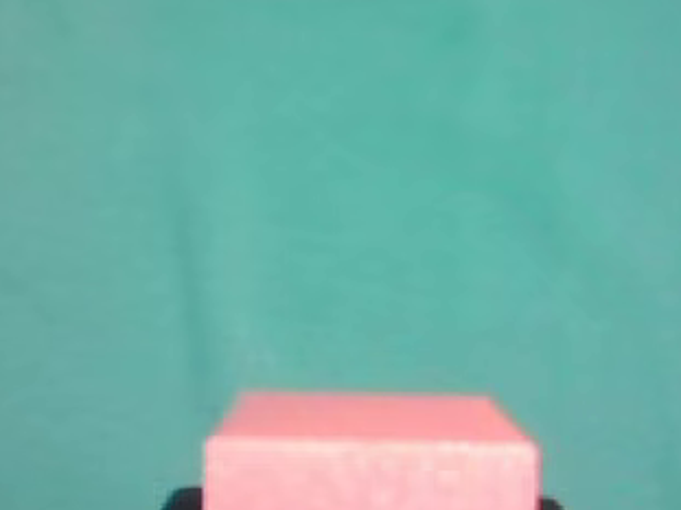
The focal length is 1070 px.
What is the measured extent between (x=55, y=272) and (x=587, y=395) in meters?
0.187

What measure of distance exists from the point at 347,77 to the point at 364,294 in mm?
78

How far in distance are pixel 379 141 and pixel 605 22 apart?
86 mm

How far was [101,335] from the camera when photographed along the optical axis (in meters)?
0.372

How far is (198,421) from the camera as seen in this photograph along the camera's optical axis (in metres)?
0.360

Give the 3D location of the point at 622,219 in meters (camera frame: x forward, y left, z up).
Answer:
(0.349, -0.092, 0.011)

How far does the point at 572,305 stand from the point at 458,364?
0.136 ft

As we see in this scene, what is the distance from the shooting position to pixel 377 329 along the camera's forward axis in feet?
1.168

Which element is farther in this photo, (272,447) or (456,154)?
(456,154)

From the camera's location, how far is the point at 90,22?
40.1 centimetres

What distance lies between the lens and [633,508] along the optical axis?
330mm

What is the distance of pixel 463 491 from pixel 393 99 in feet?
0.926

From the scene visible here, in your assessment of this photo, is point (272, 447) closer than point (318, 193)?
Yes

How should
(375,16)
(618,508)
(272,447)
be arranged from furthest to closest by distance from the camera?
(375,16) → (618,508) → (272,447)

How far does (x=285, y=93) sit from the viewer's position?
38.0cm

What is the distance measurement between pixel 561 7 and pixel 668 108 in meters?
0.051

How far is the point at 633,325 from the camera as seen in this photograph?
0.341 metres

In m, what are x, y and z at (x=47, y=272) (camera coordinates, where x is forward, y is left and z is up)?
(0.381, 0.103, -0.006)

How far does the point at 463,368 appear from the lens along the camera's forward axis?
34.8 centimetres

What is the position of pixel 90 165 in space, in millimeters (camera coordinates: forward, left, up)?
(388, 89, 32)

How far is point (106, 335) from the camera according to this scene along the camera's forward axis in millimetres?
372

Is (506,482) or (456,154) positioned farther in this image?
(456,154)

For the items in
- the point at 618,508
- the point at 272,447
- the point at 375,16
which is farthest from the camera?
the point at 375,16
